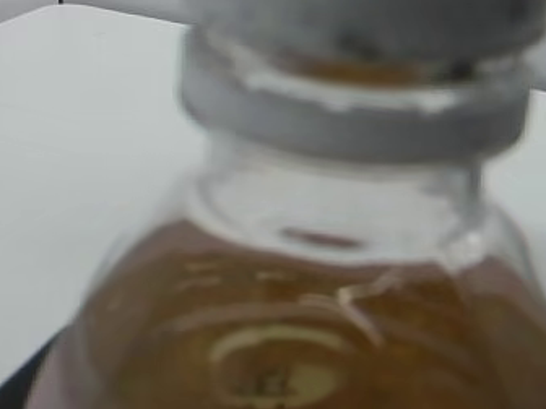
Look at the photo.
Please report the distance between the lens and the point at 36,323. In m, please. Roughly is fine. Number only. 0.35
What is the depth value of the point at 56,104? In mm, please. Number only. 548
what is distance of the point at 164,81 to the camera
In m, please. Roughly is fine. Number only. 0.60
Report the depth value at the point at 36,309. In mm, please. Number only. 357
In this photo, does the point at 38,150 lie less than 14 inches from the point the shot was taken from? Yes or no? no
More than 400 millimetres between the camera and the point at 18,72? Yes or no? yes
